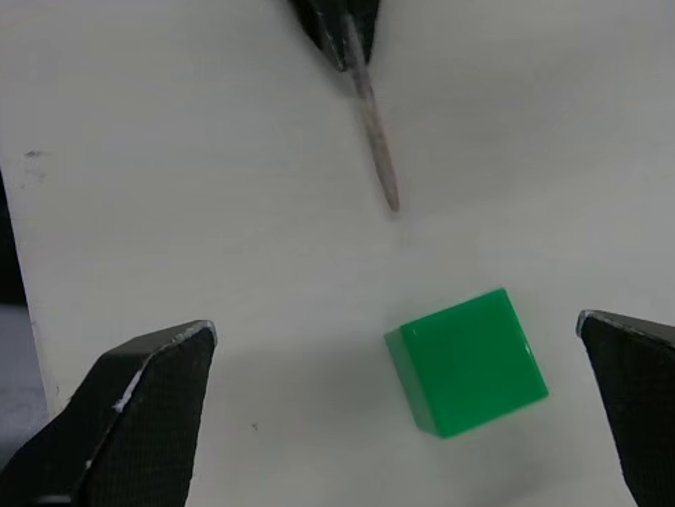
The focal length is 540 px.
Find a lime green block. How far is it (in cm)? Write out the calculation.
Pixel: (465, 363)
Endpoints: (443, 310), (487, 420)
Size in the image = √((487 - 443)² + (420 - 310)²) = 118 px
Actual size ≈ 2.7 cm
Distance from the camera = focal length · actual size / size in the image = 540 · 2.7 / 118 = 12.4 cm
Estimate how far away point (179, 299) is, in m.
0.149
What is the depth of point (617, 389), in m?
0.091
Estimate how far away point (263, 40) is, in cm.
16.6
